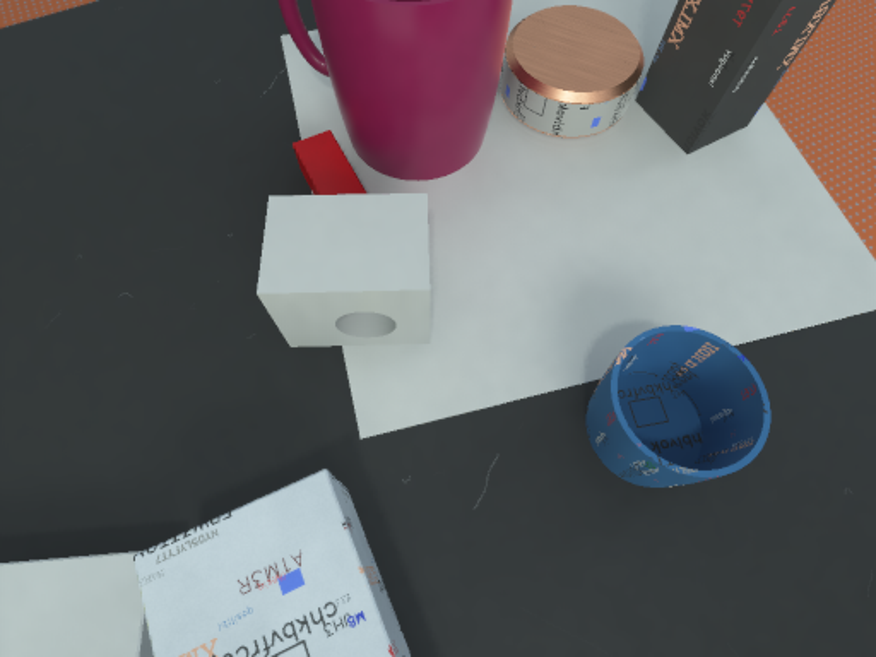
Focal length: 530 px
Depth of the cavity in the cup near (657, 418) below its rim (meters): 0.047
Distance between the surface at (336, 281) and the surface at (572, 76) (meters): 0.197
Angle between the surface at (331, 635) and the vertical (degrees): 90
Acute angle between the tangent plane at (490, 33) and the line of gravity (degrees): 1
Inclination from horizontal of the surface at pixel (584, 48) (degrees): 0
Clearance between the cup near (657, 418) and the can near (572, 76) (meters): 0.152
